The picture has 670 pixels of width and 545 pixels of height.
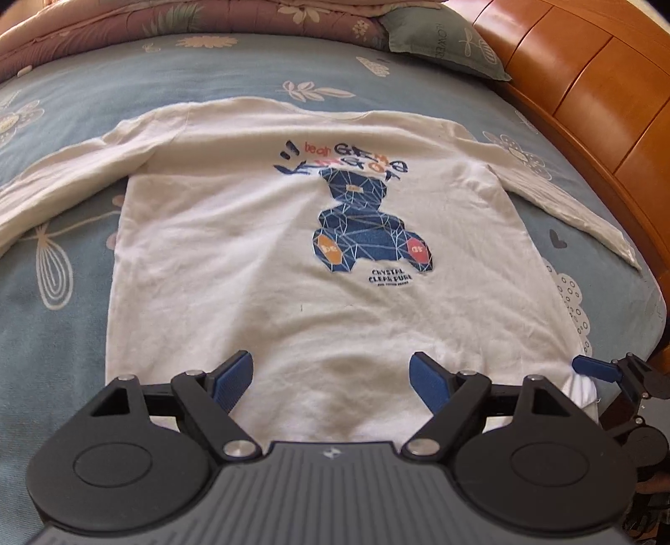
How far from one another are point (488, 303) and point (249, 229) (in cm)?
20.7

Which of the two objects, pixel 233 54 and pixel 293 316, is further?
pixel 233 54

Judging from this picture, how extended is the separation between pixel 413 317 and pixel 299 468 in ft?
0.58

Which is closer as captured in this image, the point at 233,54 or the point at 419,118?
the point at 419,118

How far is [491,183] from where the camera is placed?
335mm

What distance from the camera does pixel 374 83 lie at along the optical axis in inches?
19.72

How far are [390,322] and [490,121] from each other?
629mm

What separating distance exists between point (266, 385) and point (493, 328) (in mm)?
184

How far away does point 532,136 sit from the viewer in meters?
0.63

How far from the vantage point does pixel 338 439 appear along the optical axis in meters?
0.16

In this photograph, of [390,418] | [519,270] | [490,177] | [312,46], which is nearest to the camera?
[390,418]

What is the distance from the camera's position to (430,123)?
389 millimetres

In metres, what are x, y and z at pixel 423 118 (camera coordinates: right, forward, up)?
(0.132, 0.390, 0.235)

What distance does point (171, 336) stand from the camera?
0.553 feet

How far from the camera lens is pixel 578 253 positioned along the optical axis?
351 mm

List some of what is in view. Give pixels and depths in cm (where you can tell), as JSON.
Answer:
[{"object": "white long-sleeved shirt", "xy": [260, 260], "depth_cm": 20.9}, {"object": "wooden headboard", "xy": [586, 92]}]

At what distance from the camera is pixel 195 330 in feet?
0.57

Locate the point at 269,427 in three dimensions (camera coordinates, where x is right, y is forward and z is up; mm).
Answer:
(-34, 155, -78)
